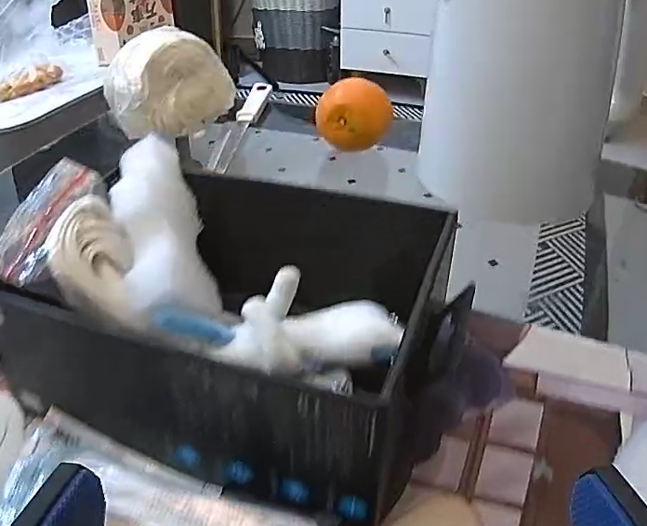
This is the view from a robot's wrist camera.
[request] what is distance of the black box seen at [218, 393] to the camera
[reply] 6.8 inches
